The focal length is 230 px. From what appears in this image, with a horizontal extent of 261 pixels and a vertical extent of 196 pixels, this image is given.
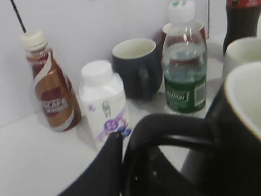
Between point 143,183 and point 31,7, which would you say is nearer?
point 143,183

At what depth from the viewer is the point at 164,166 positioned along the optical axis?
0.283 ft

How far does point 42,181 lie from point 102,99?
0.138m

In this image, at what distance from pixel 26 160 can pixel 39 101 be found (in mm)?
88

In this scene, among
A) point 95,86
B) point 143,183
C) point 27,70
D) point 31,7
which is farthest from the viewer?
point 27,70

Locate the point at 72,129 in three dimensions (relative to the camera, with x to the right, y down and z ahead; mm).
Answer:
(-95, 52, 384)

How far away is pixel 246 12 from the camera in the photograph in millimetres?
401

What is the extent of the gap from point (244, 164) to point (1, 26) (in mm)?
380

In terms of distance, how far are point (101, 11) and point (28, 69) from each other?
16.2 cm

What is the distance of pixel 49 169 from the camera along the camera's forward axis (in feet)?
1.069

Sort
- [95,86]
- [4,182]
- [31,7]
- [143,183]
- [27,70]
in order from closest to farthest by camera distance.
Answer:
1. [143,183]
2. [95,86]
3. [4,182]
4. [31,7]
5. [27,70]

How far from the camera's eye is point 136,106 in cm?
40.7

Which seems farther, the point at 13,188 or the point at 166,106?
the point at 166,106

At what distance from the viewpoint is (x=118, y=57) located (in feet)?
1.262

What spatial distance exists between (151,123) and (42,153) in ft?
1.010

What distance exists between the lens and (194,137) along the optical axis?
8.0 centimetres

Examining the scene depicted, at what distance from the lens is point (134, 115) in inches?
15.32

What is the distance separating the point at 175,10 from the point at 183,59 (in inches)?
2.37

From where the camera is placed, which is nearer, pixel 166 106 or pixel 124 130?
pixel 124 130

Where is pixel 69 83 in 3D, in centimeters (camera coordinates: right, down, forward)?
(-9.5, -2.2, 36.2)

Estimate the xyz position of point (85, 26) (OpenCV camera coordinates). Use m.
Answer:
(-0.080, -0.129, 0.413)

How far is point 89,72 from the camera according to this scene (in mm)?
284

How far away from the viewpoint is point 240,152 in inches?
2.73
